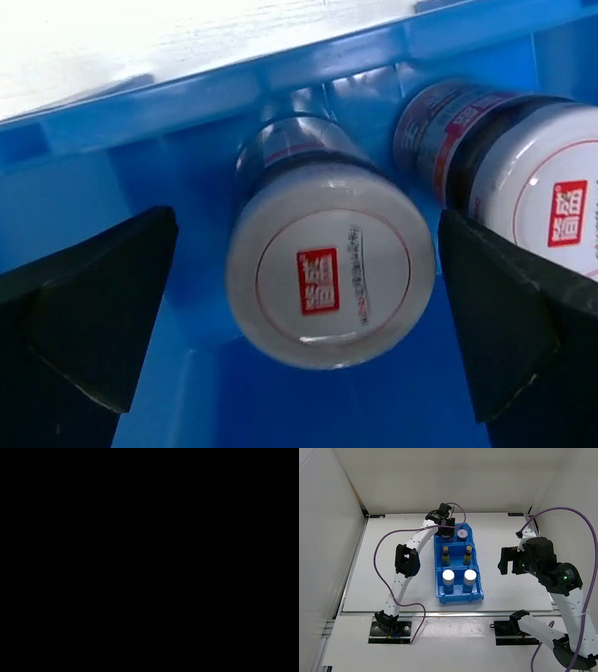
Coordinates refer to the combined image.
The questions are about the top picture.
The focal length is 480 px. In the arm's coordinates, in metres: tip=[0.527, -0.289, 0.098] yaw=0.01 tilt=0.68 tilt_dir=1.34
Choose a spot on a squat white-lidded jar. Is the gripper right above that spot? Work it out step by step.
Squat white-lidded jar: at (331, 262)
Where the gripper would land: (304, 219)
Gap right in the picture ≈ 0.003 m
Gap up in the picture ≈ -0.003 m
Picture right, in the arm's axes = (cos(yaw), sin(yaw)) = (cos(0.01), sin(0.01)) = (1.000, 0.010)
Picture up, in the arm's axes = (-sin(yaw), cos(yaw)) = (-0.010, 1.000)
Move = gap right * picture right + gap up * picture up = 0.003 * (1.000, 0.010) + (-0.003) * (-0.010, 1.000) = (0.003, -0.003) m
New position = tip + move = (0.527, -0.289) + (0.003, -0.003) = (0.530, -0.292) m
Distance to move = sqrt(0.003^2 + (-0.003)^2) = 0.004 m
Lined up (within 0.02 m)? 0.004 < 0.02, so yes
